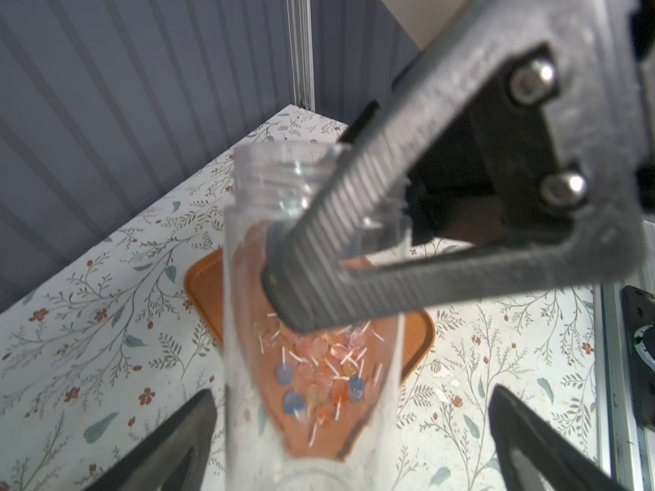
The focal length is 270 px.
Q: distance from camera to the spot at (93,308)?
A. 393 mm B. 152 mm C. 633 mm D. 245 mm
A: A
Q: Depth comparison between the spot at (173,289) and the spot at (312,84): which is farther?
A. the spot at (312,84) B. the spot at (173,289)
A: A
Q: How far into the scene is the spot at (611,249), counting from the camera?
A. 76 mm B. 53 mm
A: B
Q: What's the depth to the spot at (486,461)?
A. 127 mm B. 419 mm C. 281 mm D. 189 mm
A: C
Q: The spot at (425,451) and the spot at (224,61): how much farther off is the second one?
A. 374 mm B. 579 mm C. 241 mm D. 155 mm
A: C
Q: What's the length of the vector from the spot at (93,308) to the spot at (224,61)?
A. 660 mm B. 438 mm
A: B
